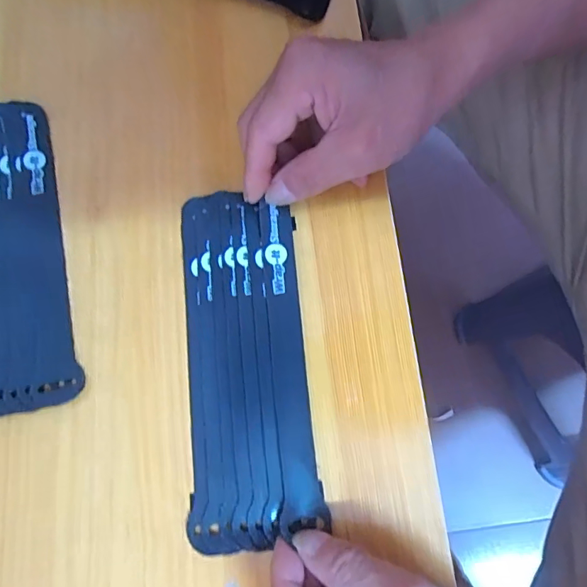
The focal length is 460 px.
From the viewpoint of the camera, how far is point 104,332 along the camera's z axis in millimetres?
270

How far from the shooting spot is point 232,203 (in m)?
0.284

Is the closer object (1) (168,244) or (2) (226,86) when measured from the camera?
(1) (168,244)

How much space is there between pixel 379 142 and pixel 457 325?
0.585m

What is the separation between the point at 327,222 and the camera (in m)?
0.287

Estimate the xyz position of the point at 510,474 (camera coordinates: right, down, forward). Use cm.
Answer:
(34.0, 28.4, 71.9)

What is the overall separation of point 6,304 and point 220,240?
135 mm

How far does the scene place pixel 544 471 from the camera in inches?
27.67

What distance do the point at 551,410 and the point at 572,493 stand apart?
42.8 cm

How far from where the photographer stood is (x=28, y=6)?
1.311ft

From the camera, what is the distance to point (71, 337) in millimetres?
272

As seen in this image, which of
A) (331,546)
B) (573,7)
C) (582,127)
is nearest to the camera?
(331,546)

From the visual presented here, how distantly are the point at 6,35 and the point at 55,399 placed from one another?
0.356 m

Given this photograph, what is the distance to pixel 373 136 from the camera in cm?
23.3

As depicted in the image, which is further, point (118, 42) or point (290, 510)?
point (118, 42)

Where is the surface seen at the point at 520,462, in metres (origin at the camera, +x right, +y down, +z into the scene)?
(0.358, 0.266, 0.722)

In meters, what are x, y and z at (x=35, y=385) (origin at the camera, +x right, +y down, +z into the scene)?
(-0.144, 0.051, 0.257)

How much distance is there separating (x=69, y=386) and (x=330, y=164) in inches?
7.54

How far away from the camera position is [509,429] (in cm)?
74.2

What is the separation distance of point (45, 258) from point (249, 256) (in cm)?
12.8

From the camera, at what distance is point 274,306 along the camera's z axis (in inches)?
10.55

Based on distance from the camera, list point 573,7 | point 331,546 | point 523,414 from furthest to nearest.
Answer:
point 523,414
point 573,7
point 331,546

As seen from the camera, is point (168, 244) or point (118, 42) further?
point (118, 42)
